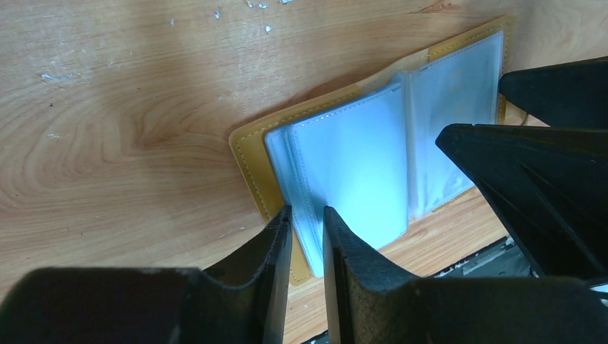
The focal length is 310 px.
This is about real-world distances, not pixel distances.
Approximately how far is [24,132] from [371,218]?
151mm

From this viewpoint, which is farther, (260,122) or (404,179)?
(404,179)

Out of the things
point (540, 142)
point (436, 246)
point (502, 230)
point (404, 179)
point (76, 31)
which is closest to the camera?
point (76, 31)

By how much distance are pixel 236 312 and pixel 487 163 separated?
0.420ft

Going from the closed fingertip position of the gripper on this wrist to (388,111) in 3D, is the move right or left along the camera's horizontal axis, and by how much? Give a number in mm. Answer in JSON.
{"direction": "right", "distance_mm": 39}

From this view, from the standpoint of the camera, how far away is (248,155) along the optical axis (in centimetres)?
13.0

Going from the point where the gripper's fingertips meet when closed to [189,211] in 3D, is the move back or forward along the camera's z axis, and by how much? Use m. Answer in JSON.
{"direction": "back", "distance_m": 0.018}

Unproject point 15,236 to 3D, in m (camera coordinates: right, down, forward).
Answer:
(-0.102, 0.022, 0.107)

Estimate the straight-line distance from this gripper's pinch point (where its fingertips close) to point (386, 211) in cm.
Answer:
5.3

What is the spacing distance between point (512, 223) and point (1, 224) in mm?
194

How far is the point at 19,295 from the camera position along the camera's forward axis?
0.031 metres

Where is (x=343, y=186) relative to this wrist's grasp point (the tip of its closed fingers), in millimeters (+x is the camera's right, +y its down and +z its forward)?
(18, -12, 5)

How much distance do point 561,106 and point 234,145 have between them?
0.163 meters

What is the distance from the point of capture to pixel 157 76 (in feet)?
0.338

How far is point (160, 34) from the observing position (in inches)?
3.86

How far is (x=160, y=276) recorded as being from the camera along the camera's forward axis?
0.032 meters

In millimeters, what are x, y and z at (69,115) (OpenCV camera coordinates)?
(-76, -19, 97)

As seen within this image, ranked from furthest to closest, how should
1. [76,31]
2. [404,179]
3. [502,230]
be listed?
[502,230] → [404,179] → [76,31]

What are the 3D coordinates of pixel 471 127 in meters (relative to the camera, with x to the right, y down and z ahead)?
(0.071, -0.021, 0.136)

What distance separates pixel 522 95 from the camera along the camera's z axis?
0.168 metres

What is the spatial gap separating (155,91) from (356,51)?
81mm

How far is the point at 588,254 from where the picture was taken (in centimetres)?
10.7

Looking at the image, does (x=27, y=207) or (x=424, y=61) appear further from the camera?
(x=424, y=61)

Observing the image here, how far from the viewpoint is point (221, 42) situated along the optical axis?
10.7 centimetres

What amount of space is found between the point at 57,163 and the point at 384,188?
0.464 ft

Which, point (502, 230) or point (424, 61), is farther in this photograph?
point (502, 230)

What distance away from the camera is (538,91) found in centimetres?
16.0
